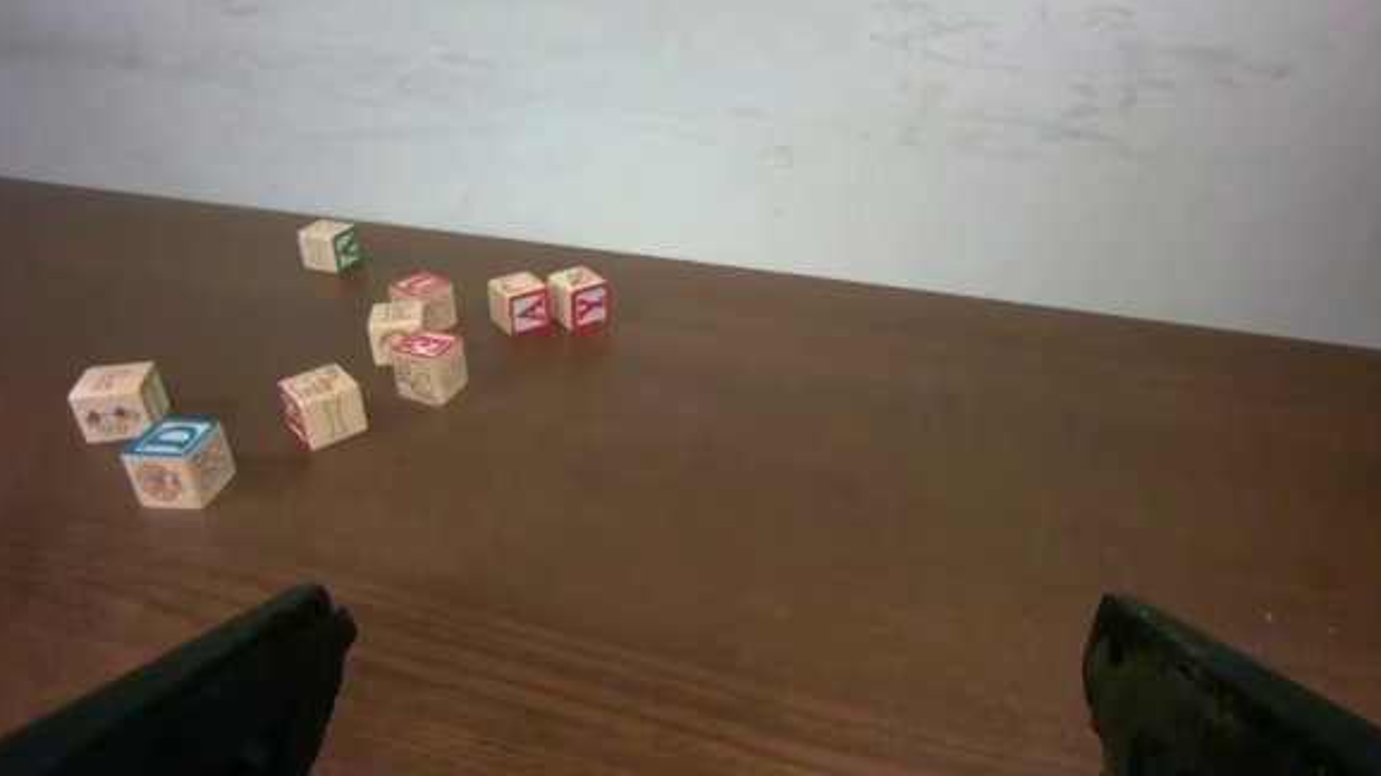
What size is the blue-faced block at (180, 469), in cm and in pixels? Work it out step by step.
True span: about 4.5 cm
Opposite edges: (164, 420), (194, 510)
Span in the image = sqrt((194 - 164)^2 + (510 - 420)^2) = 95 px
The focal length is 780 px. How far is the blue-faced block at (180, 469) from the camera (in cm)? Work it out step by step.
Distance = focal length * true span / span in the image = 780 * 4.5 / 95 = 36.9 cm
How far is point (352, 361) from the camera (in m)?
0.48
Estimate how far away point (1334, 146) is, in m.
0.52
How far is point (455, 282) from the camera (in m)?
0.59
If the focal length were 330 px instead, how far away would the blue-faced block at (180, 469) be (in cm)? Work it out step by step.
Distance = focal length * true span / span in the image = 330 * 4.5 / 95 = 15.6 cm
